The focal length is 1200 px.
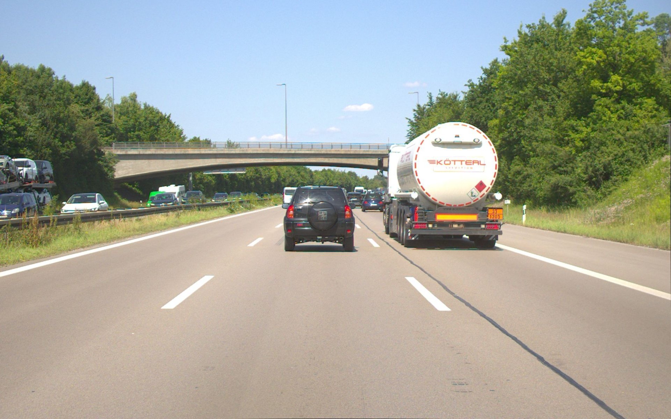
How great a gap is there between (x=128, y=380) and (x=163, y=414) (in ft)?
5.15

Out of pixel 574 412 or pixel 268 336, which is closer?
pixel 574 412

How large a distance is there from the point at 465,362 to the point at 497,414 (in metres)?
2.56

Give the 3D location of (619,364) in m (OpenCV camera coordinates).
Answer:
(2.57, 1.42, 10.76)

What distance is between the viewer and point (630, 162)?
63.6m

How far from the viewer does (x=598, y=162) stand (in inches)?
2557

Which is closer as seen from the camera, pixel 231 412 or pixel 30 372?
pixel 231 412

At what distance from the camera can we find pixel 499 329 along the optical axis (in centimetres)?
1338

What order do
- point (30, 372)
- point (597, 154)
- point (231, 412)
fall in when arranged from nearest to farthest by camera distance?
1. point (231, 412)
2. point (30, 372)
3. point (597, 154)

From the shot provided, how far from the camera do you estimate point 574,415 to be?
821 cm

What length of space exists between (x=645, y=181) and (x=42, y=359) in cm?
5245

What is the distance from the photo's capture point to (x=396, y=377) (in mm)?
9793

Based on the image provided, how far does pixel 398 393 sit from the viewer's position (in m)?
9.11

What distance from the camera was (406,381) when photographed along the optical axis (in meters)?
9.76

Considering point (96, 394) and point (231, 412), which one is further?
point (96, 394)

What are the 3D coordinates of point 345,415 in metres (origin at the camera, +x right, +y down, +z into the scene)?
(0.09, 1.42, 8.15)

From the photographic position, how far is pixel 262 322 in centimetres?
1382

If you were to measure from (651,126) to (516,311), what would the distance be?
2019 inches

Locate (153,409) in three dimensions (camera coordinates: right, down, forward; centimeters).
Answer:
(-126, 142, 838)

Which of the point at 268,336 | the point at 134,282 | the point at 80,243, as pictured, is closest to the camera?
the point at 268,336

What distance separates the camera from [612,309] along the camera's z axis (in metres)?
15.9

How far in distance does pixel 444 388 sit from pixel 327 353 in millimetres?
2056

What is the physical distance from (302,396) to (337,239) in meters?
19.6
